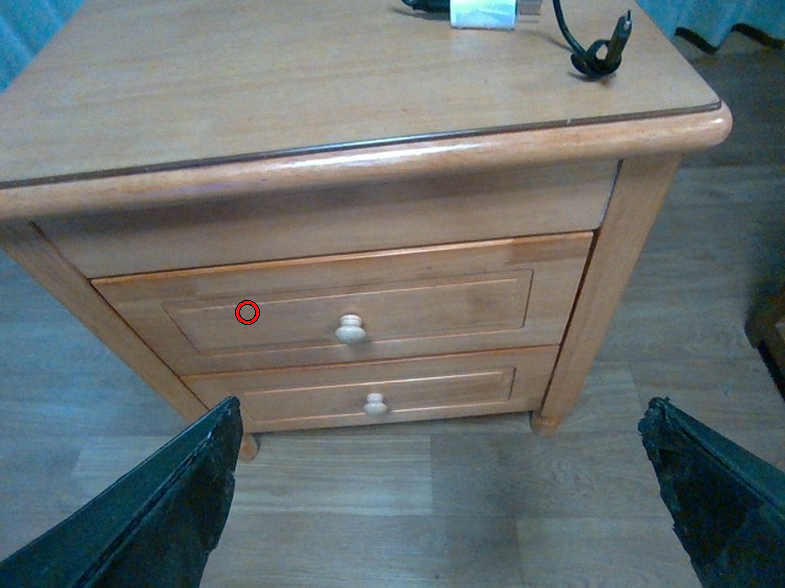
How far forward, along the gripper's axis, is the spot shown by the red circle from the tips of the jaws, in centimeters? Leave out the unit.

26.6

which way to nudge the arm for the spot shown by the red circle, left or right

left

